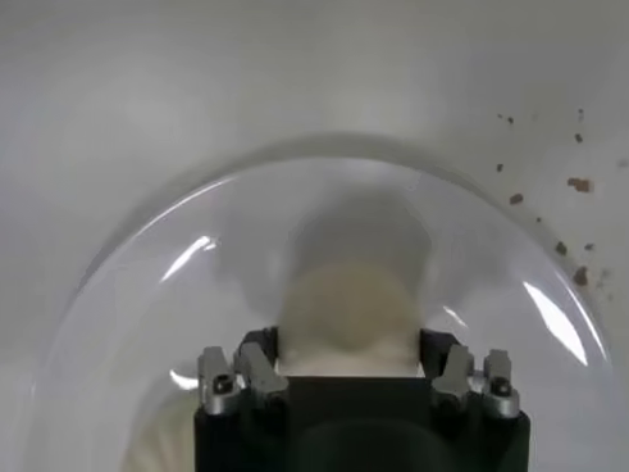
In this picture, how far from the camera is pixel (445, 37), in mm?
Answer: 267 millimeters
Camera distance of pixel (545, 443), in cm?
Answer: 23.4 centimeters
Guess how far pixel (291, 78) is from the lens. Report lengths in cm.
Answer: 26.6 centimeters
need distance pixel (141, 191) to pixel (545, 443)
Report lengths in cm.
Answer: 27.7 centimeters
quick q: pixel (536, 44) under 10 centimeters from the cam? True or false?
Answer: false
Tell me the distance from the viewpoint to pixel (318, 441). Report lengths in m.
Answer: 0.131 meters
